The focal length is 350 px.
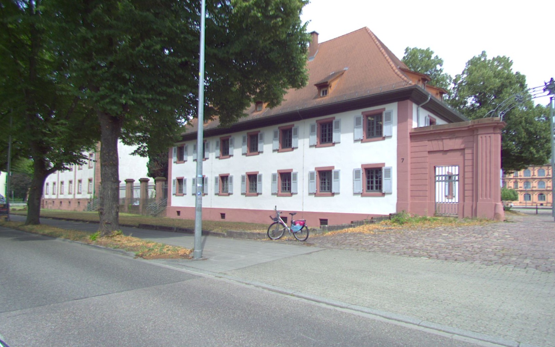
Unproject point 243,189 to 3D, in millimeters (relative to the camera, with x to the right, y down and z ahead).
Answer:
(-2501, 1175, 25777)

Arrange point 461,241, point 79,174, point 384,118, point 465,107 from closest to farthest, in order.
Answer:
point 461,241 < point 384,118 < point 465,107 < point 79,174

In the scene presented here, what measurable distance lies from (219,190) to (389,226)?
16.2 m

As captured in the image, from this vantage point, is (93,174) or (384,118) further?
(93,174)

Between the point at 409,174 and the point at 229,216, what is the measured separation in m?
14.2

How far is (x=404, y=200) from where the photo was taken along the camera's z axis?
17543 millimetres

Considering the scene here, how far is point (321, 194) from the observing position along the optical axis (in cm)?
2105

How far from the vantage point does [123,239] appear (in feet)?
37.5

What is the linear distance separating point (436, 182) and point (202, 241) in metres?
11.8

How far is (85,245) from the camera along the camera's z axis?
11.0m

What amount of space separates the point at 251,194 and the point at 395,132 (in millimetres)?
11374

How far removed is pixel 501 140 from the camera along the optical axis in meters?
15.2

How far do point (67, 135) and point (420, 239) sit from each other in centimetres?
1834

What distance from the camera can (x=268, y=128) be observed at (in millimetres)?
24535

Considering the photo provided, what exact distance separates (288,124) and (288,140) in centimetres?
103

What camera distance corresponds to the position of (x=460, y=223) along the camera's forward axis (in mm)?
14412

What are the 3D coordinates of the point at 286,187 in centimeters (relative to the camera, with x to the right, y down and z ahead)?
(63, 91, 2329)

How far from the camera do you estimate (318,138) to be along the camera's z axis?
21560mm

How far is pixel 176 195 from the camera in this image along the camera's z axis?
3206cm

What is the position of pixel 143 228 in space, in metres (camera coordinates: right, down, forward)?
(-6.68, 2.68, 17.36)

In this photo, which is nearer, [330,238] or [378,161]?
[330,238]

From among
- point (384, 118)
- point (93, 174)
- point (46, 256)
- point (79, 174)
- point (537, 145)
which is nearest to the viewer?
point (46, 256)

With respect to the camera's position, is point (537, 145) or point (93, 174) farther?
point (93, 174)
